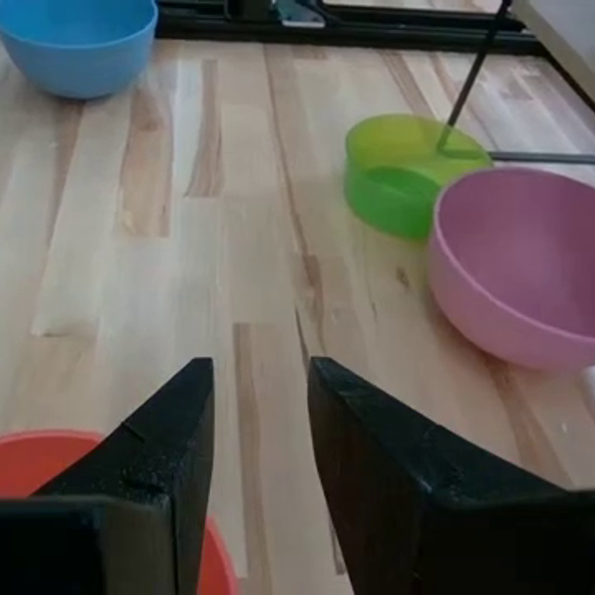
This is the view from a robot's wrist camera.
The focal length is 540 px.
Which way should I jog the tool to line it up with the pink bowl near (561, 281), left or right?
right
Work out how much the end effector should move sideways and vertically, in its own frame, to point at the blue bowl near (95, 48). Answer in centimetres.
left by 11.5, up by 9.4
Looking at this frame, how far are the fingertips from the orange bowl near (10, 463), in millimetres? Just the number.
158
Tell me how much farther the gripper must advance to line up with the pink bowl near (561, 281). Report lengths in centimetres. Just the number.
26.2
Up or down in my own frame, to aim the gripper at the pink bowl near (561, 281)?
down
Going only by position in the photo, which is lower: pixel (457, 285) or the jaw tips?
the jaw tips
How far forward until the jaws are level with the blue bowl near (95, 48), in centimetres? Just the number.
39.3
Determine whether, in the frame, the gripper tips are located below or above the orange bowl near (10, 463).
above
